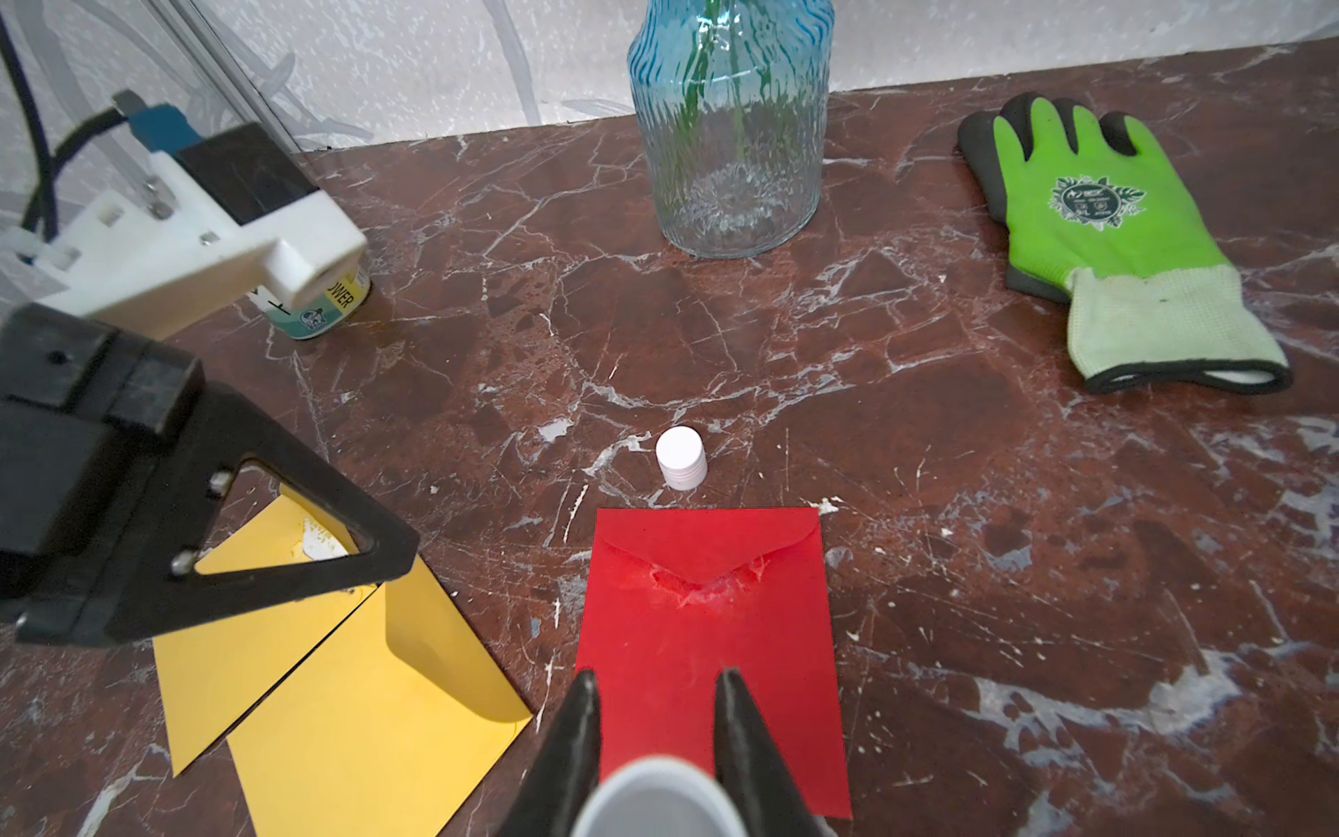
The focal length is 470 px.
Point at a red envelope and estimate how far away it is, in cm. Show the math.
Location: (708, 585)
Edges: (577, 664), (834, 663)
Size in pixels = sqrt((834 - 577)^2 + (664 - 663)^2) = 257 px
True size ≈ 10.9 cm
Depth = focal length * true size / size in pixels = 470 * 10.9 / 257 = 19.9 cm
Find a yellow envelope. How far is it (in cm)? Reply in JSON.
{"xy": [374, 739], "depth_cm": 20.9}
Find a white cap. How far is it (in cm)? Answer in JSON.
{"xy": [681, 455], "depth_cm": 23.4}
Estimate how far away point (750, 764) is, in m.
0.069
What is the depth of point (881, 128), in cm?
38.8
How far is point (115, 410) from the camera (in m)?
0.107
